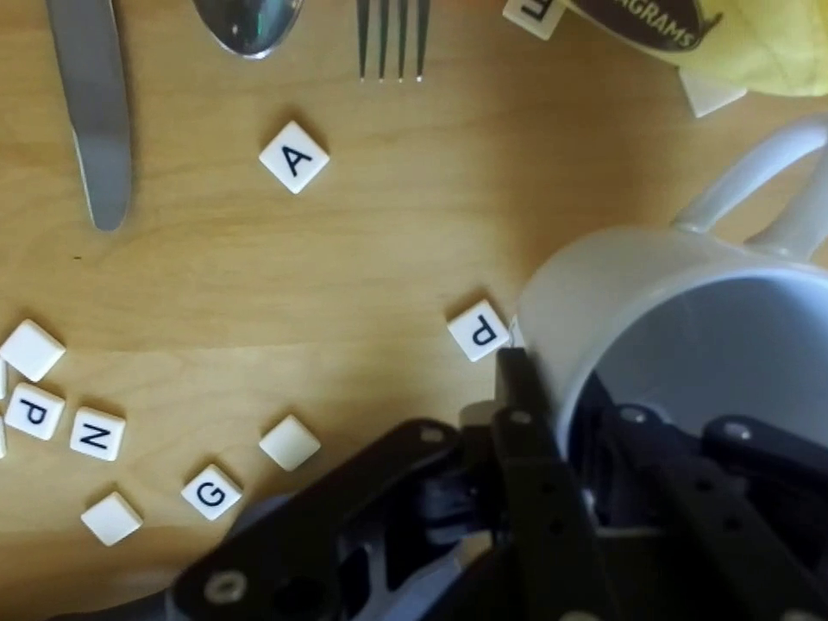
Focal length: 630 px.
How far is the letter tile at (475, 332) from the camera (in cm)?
24.7
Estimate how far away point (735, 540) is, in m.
0.085
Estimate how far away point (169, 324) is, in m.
0.249
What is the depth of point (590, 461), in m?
0.137
